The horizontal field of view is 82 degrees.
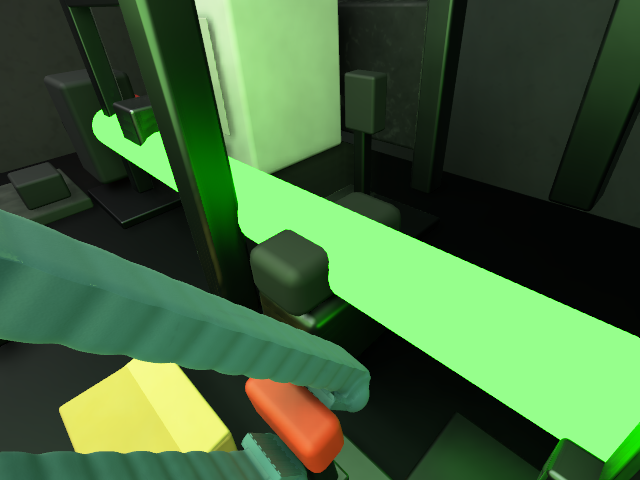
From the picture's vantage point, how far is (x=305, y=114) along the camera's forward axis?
1068mm

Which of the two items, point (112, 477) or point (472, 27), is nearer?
point (112, 477)

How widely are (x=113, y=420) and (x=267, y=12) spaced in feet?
2.88

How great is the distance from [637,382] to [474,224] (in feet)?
1.93

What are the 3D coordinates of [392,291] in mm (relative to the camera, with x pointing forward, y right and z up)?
(352, 70, -50)

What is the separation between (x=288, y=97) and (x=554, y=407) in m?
0.93

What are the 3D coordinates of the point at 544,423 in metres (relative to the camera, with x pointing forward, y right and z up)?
(0.280, 0.172, -0.141)

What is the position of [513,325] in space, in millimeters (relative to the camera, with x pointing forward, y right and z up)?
(289, 153, -68)

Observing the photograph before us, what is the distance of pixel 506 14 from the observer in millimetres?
1493

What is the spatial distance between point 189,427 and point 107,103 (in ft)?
2.49

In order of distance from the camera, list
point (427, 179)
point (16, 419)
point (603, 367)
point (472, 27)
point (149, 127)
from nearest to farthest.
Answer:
point (603, 367), point (16, 419), point (149, 127), point (427, 179), point (472, 27)

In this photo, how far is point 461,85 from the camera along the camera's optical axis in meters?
1.75

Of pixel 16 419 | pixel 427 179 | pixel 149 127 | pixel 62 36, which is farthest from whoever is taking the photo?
pixel 62 36

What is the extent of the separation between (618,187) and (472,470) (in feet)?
5.18

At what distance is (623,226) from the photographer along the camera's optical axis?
764 mm

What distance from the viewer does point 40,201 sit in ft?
2.99

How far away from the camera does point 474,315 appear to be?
1.003 ft

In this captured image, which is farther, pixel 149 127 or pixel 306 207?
pixel 149 127

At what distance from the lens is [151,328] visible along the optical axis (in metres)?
0.11

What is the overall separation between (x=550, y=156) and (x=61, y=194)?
1.82 m

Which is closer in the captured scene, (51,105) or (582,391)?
(582,391)

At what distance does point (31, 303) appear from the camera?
0.09 m

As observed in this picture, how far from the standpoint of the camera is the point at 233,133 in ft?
3.33
